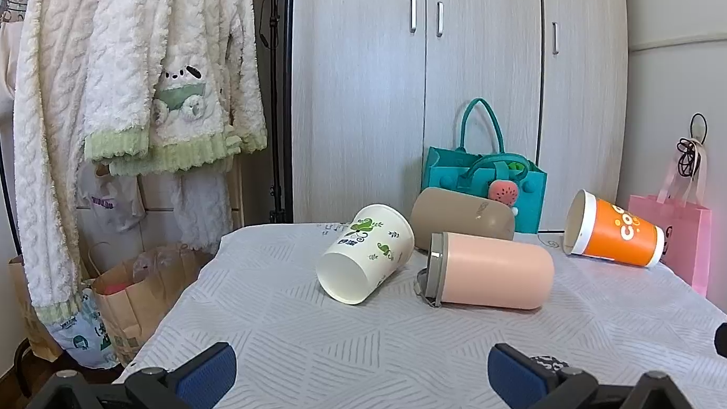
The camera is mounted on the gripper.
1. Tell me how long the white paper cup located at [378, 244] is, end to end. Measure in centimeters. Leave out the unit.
10.0
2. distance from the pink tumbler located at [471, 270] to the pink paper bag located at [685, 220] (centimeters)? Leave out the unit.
81.3
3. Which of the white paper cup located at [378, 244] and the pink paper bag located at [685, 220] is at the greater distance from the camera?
pink paper bag
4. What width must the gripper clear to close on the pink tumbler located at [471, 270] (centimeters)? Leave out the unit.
5.8
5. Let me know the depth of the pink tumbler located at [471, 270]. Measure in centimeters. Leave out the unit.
31.8
